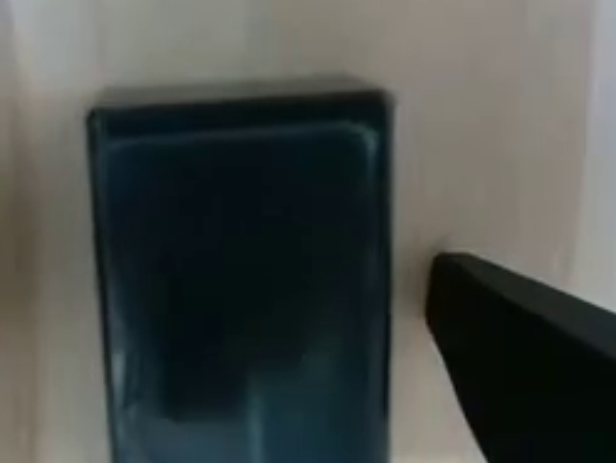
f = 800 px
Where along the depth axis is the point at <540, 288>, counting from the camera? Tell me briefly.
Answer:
Estimated at 9.0 cm.
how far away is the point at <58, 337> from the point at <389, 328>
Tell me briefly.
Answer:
approx 3.7 cm
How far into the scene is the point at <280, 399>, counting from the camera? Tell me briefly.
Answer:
Looks like 8.7 cm.
